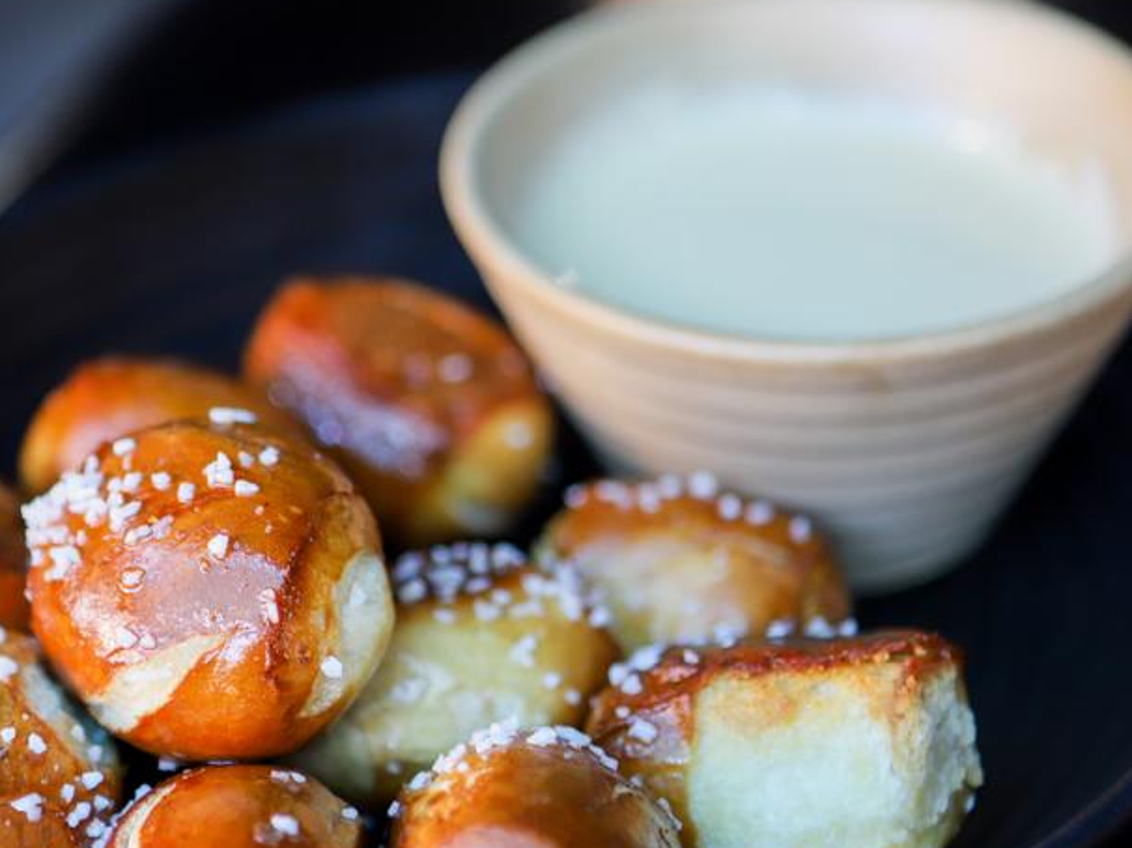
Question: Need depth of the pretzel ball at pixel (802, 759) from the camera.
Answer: Roughly 27.3 cm.

